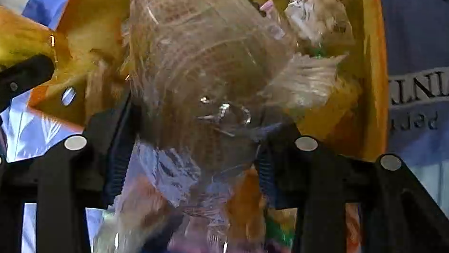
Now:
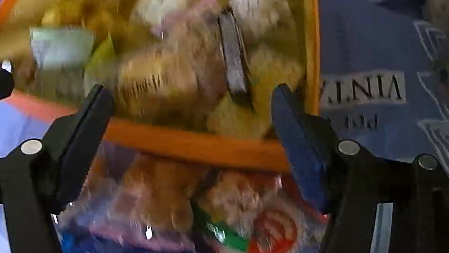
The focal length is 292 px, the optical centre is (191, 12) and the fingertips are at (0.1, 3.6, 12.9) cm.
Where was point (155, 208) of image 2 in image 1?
[231, 225]
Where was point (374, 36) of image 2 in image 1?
[433, 31]
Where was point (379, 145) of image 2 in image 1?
[438, 144]
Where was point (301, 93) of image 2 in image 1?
[362, 96]
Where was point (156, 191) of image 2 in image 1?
[232, 208]
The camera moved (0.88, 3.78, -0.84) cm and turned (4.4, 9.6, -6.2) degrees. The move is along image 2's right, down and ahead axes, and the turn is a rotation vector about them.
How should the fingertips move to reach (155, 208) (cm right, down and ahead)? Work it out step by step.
Match in image 1: (231, 225)
Lens distortion: too large to triangulate
Depth by eye ≈ 17.9 cm
Right of the camera ≈ -2.7 cm
Down from the camera ≈ 14.4 cm
From the fingertips = (right, down, depth) - fingertips = (-2.7, 14.4, 17.9) - (0.1, 3.6, 12.9) = (-2.8, 10.8, 5.0) cm
Is that point where the fingertips would close? no
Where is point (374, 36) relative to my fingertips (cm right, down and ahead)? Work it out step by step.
Match in image 1: (433, 31)
Lens distortion: too large to triangulate
Depth by eye ≈ 27.7 cm
Right of the camera ≈ 20.2 cm
Down from the camera ≈ 2.6 cm
From the fingertips = (right, down, depth) - fingertips = (20.2, 2.6, 27.7) - (0.1, 3.6, 12.9) = (20.1, -1.0, 14.8) cm
Is that point where the fingertips would close? no
